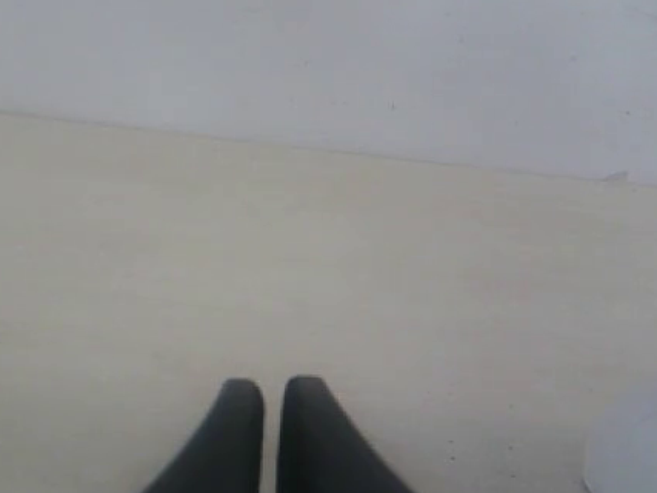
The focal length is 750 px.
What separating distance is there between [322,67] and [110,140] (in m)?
0.193

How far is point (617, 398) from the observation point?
1.468 ft

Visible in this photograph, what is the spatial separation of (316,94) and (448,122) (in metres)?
0.125

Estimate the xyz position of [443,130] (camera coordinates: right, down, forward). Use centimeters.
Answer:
(10.5, -10.6, 70.0)

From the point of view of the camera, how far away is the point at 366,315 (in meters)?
0.480

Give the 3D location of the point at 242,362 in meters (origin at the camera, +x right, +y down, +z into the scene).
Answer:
(-0.048, 0.065, 0.422)

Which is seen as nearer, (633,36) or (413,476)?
(413,476)

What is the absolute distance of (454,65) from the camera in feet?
2.198

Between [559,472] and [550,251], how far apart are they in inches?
9.33

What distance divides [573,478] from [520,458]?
0.026 meters

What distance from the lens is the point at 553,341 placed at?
0.490m

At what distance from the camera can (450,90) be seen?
0.682m

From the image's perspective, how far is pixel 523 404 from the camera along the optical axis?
1.412ft

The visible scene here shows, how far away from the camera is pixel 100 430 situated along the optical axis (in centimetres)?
36.2

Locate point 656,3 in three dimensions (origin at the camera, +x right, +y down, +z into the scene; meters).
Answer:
(0.270, -0.201, 0.655)

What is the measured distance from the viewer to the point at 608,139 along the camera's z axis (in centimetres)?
72.2

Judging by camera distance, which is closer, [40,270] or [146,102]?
[40,270]

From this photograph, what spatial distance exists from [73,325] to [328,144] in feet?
1.092

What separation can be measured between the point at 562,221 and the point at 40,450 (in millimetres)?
456

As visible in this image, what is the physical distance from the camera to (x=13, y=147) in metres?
0.607
